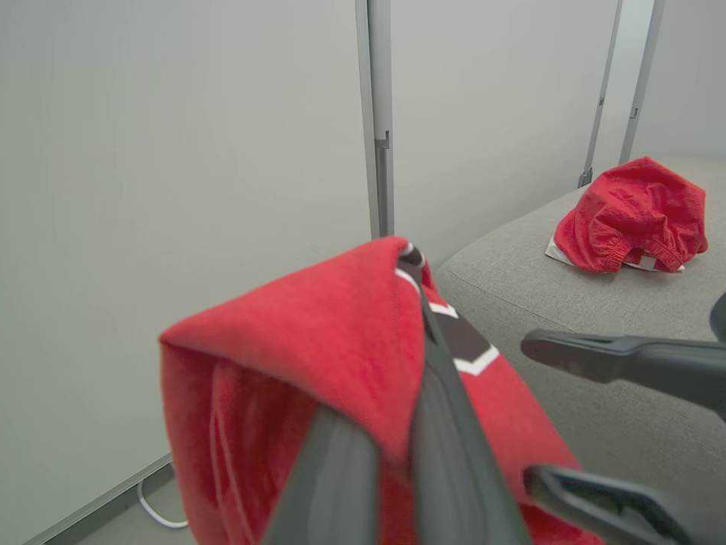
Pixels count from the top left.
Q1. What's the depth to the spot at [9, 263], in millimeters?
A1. 429

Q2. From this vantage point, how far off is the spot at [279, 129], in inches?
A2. 22.5

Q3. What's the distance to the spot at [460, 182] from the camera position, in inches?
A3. 35.9

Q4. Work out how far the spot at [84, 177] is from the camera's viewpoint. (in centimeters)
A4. 44.5

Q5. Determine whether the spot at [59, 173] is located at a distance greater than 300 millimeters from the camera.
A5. Yes.

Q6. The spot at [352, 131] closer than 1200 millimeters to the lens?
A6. Yes.

